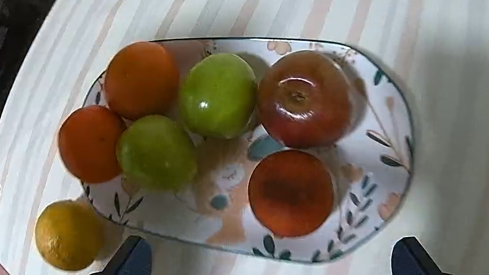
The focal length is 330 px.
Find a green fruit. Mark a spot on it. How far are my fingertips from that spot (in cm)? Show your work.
Where the fingertips would meet: at (273, 241), depth ~ 12.9 cm
Green fruit: at (156, 152), depth ~ 21.0 cm
Forward = object depth - fingertip depth = 21.0 - 12.9 = 8.1 cm
Right of the fingertips ~ -7.7 cm
Down from the fingertips ~ -3.5 cm
Total distance = sqrt(forward**2 + right**2 + down**2) = sqrt(8.1**2 + (-7.7)**2 + (-3.5)**2) = 11.7 cm
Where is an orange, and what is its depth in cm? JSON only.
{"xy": [142, 76], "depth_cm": 22.3}
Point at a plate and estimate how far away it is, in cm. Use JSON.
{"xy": [371, 164], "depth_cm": 22.2}
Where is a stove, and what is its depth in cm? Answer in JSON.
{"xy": [19, 5], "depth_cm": 37.4}
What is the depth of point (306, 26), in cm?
26.6
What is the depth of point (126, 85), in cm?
22.2
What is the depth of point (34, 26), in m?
0.35
